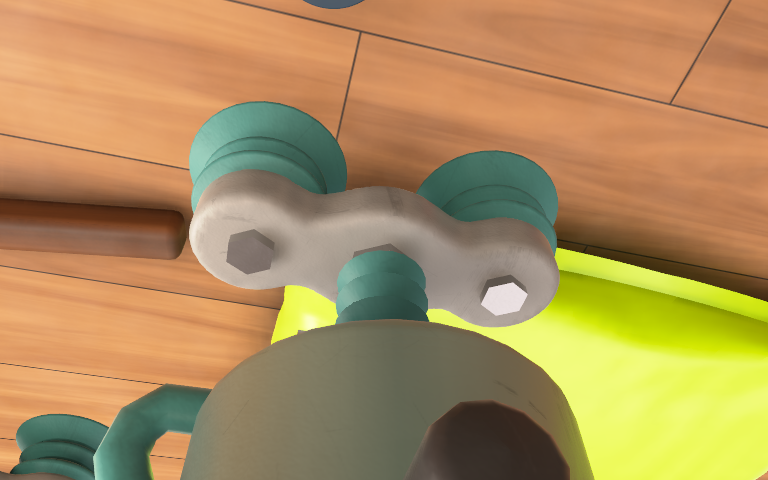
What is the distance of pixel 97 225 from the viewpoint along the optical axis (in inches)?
16.25

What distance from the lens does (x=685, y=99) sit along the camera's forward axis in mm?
392

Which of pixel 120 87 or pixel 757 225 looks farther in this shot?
pixel 757 225

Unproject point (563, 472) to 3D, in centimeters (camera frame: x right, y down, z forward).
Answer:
(1.4, 1.8, 4.6)

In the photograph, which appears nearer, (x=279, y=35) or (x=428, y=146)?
(x=279, y=35)

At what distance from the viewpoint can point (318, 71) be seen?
0.375m

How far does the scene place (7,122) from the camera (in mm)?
393

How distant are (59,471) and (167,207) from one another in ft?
0.930

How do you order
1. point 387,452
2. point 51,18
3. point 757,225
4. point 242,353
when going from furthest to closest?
point 242,353
point 757,225
point 51,18
point 387,452

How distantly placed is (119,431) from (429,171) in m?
0.360

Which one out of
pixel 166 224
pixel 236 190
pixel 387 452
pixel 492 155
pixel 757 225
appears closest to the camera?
pixel 387 452

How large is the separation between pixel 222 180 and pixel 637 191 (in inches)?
15.33

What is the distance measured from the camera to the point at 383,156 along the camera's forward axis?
1.358 ft

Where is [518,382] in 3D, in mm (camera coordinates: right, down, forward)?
(15, 16, 67)

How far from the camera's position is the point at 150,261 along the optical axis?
0.468 m

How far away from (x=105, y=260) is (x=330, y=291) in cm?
40.4

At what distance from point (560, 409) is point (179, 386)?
4.9cm

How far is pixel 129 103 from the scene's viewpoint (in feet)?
1.267

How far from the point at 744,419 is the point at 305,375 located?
0.516 metres

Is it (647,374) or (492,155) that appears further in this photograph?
(647,374)

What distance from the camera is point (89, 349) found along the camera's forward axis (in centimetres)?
52.9

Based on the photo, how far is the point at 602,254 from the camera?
472mm

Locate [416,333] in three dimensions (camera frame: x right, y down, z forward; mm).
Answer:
(4, 10, 67)
